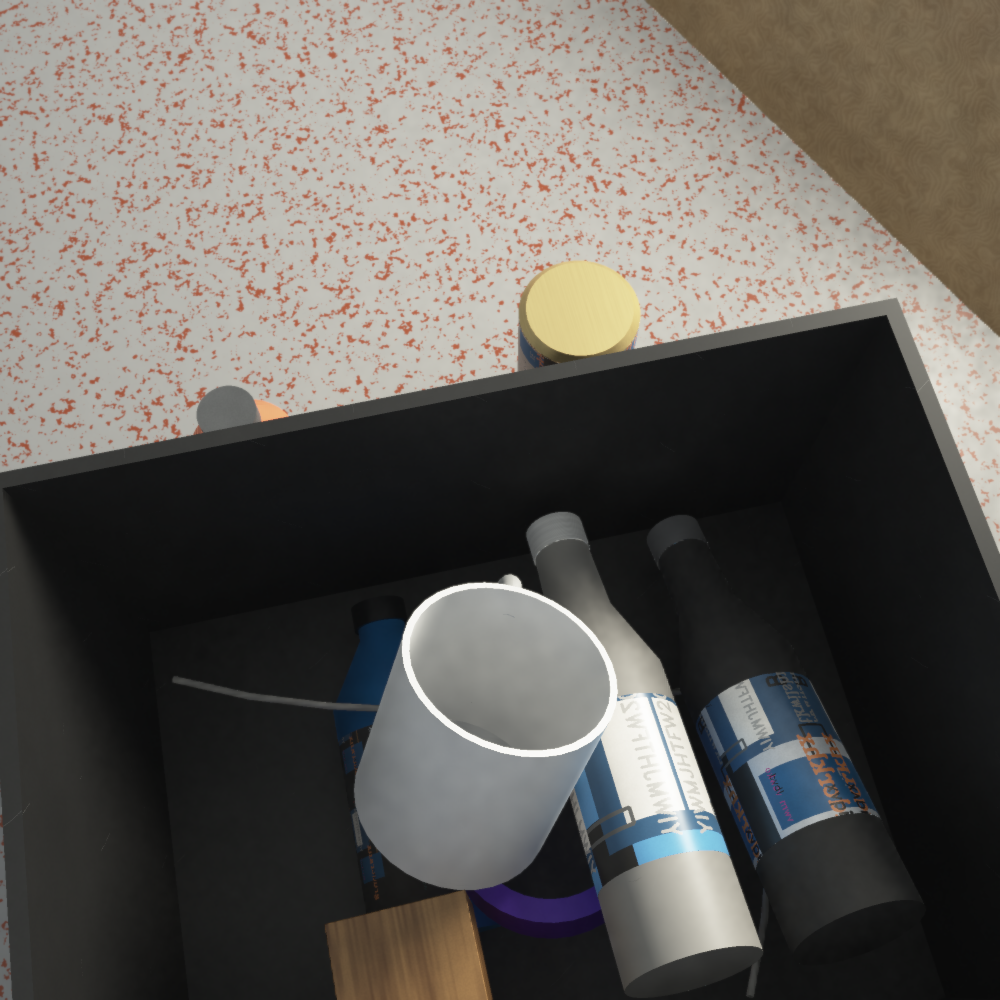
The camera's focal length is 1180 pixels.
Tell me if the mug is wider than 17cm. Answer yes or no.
No
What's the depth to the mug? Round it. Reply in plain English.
56cm from the camera.
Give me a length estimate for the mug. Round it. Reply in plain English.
Looks like 13cm.
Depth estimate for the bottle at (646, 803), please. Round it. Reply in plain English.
The camera is 50cm from the bottle at (646, 803).
